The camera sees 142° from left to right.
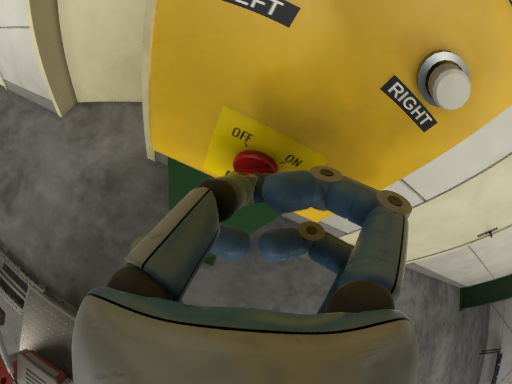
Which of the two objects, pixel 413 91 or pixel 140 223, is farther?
pixel 140 223

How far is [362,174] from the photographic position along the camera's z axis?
0.478ft

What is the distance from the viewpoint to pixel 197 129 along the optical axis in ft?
0.502

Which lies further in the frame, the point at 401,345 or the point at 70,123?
the point at 70,123

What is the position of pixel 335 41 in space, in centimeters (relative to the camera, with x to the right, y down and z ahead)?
(3.8, -7.1, 7.4)

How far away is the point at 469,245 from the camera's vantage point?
40.67 inches

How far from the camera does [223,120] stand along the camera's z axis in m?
0.138

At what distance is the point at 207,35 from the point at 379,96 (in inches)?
3.88

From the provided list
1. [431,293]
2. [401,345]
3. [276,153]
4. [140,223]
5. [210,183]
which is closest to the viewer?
[401,345]

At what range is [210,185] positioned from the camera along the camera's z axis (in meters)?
0.078

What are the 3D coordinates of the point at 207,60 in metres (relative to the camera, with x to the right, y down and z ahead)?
(-0.028, -0.076, 0.100)

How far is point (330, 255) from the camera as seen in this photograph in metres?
0.100

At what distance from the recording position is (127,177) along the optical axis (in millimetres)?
1110

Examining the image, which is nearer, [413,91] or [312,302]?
[413,91]

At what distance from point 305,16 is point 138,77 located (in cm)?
154.0

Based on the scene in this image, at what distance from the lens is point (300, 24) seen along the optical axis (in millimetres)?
72

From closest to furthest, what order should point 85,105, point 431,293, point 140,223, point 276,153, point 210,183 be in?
point 210,183 < point 276,153 < point 140,223 < point 85,105 < point 431,293

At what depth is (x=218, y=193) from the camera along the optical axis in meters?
0.077

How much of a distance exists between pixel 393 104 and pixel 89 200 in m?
1.386

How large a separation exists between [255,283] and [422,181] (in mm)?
1073

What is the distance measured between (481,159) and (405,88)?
998 millimetres

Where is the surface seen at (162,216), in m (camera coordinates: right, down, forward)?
(-0.545, 0.143, 1.113)

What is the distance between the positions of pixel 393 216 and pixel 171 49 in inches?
5.57
